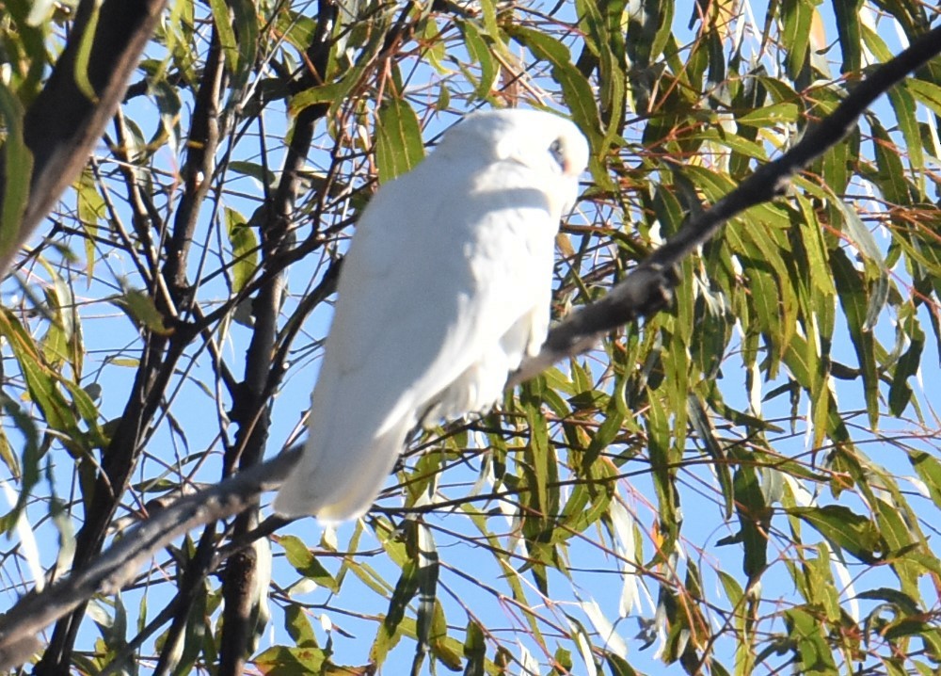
Length of the bird (longest side) (cm)? A rough figure will do.
Answer:
Estimated 33cm.
Is it the green leaf at [844, 530] or the bird that's closer to the camera?
Answer:
Going with the bird.
Edge to edge, how wide is the bird (cm)? A rough figure will do.
Answer:
That'd be about 15cm.
Please compute the straight-line distance between the green leaf at [844, 530] and the bird at [435, 300]. Give it in cm. A rough figure will do.
Answer:
44cm
